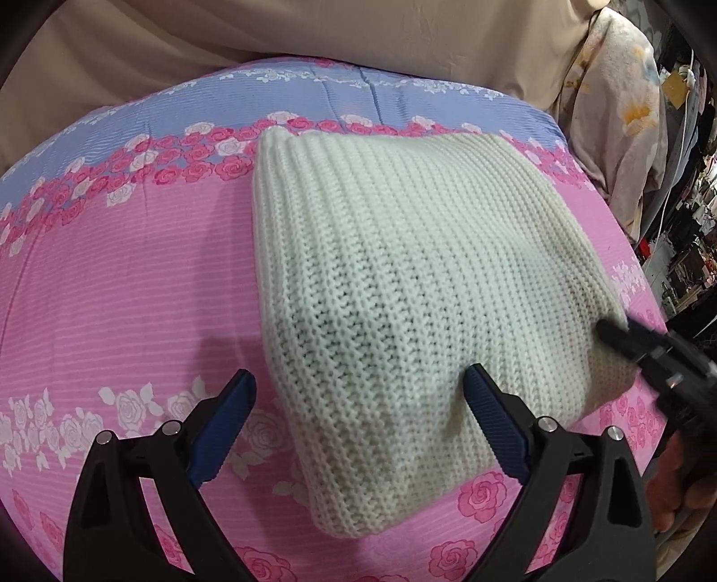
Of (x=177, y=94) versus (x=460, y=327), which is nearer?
(x=460, y=327)

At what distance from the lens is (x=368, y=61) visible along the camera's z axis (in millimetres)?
399

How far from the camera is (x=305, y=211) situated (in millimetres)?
121

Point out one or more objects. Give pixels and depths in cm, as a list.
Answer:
- white knit garment (403, 278): 11.1 cm
- pink rose-print bedspread (135, 278): 15.2 cm

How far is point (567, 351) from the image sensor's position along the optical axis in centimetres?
11.7

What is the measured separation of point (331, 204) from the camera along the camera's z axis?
4.83 inches

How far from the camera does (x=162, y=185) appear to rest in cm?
19.7

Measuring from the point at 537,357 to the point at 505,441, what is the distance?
0.063 meters

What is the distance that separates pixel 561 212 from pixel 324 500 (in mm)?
224

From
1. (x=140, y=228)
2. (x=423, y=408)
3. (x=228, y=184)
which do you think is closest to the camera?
(x=423, y=408)

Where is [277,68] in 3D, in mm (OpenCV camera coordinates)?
(-137, -385, 340)

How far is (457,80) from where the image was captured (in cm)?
44.6

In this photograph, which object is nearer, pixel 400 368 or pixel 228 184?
pixel 400 368

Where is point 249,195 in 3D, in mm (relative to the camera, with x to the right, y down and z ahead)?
(-89, -82, 207)

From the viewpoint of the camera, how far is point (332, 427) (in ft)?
0.302

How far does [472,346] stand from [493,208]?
3.67 inches

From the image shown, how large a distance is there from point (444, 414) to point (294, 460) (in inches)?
3.30

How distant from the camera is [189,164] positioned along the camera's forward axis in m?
0.215
